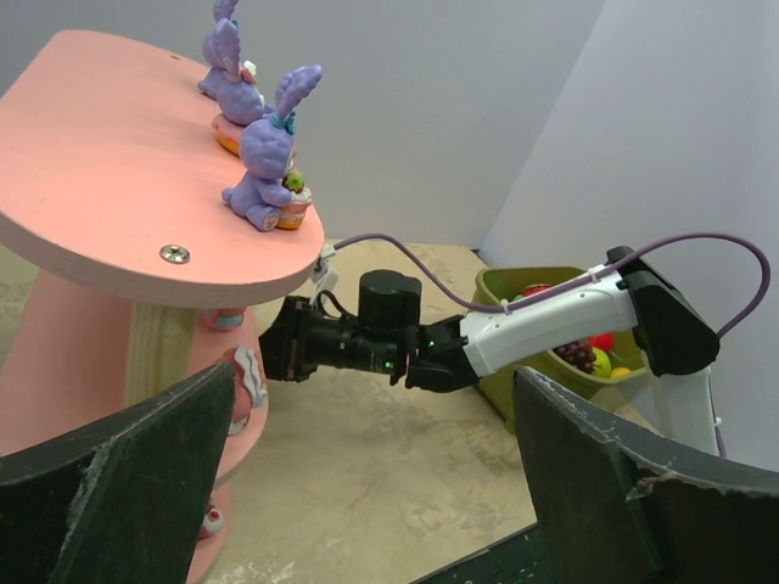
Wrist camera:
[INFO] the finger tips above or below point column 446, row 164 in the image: below
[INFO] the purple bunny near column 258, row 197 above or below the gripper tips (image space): above
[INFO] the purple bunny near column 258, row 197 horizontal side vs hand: left
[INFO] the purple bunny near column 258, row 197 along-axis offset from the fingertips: 14 centimetres
